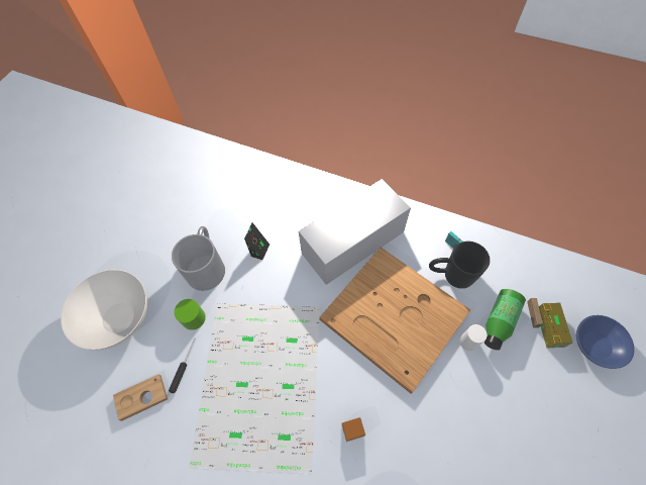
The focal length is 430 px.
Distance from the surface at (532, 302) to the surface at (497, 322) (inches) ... 4.0
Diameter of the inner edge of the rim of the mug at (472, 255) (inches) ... 2.7
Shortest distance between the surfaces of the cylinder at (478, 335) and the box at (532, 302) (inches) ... 4.5
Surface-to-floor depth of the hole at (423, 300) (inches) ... 0.4
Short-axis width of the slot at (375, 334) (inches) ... 1.4
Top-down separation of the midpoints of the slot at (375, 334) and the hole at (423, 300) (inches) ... 4.8
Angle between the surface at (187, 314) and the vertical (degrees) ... 89
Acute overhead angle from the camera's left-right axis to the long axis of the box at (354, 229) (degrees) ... 36
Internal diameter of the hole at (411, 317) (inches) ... 1.8
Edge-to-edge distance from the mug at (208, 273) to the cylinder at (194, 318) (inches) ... 1.4
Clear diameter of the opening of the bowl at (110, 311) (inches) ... 6.1
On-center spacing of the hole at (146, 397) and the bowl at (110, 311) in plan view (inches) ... 7.0
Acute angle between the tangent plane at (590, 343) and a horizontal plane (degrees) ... 0
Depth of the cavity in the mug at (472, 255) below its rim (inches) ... 3.1
